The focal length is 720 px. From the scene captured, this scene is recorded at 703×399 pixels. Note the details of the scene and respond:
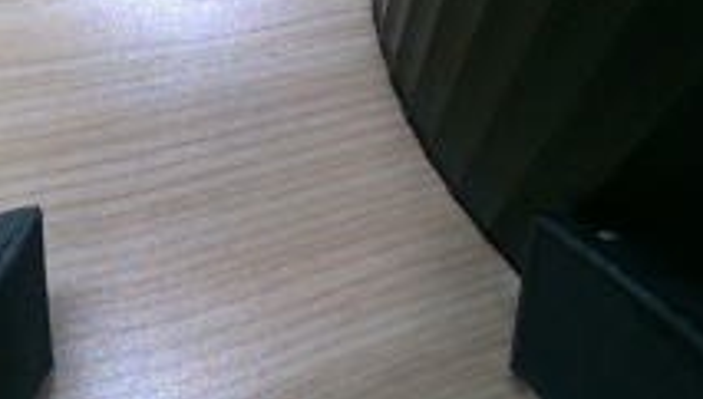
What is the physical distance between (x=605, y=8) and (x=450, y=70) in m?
0.027

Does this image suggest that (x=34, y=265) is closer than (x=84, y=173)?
Yes

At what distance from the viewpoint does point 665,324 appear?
72mm

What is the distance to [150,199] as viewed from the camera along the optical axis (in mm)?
114

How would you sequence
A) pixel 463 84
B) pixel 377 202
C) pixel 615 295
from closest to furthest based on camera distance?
1. pixel 615 295
2. pixel 463 84
3. pixel 377 202

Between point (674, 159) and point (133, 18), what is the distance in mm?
97

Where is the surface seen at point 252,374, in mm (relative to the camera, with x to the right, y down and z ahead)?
(-15, 25, 102)

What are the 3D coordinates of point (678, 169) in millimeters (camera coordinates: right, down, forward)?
(33, -3, 80)

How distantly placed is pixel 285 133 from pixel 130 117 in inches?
1.08

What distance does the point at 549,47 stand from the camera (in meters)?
0.084

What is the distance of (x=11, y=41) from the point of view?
0.126 meters

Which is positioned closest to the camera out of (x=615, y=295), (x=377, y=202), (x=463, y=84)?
(x=615, y=295)

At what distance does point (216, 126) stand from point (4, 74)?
0.132ft

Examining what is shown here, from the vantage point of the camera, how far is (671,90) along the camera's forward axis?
76 millimetres

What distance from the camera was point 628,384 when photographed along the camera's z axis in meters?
0.077

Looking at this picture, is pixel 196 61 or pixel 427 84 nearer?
pixel 427 84

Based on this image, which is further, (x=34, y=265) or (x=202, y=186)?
(x=202, y=186)

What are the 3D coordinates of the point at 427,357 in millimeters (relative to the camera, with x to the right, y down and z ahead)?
(11, 24, 109)

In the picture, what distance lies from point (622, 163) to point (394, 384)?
0.044m

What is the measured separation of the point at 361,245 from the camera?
4.62 inches

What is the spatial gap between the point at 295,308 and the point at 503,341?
3.2cm

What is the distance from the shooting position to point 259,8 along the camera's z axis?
0.141 meters

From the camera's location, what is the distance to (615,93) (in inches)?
3.17
